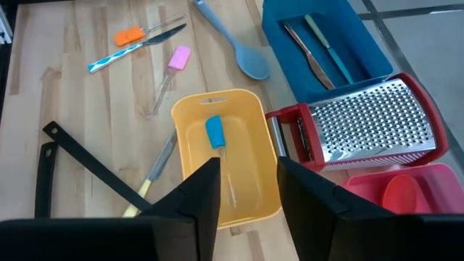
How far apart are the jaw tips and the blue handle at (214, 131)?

315 millimeters.

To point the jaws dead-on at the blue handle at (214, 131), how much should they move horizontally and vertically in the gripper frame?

39 millimeters to the left, 97 millimeters down.

